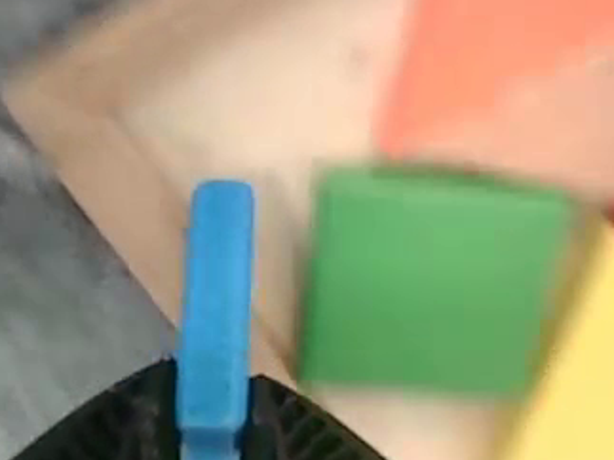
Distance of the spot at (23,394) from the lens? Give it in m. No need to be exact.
0.14 m.
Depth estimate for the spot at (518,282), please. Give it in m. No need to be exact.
0.13 m.
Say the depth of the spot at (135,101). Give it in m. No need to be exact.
0.12 m.
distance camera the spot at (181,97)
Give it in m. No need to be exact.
0.12 m.
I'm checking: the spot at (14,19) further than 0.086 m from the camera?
Yes.
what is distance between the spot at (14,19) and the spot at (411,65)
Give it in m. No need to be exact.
0.05 m.
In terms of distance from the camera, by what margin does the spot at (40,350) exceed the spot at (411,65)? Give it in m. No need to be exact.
0.02 m.
